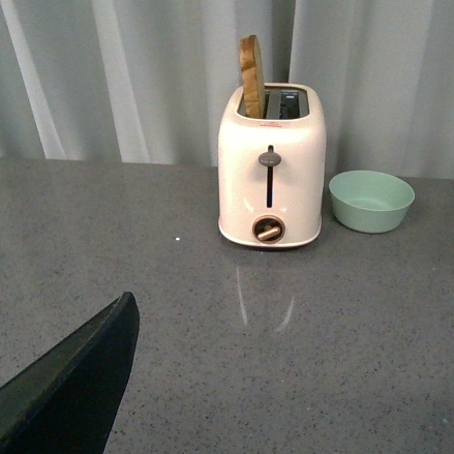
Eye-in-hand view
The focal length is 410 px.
- the toaster camera range: 0.445 m
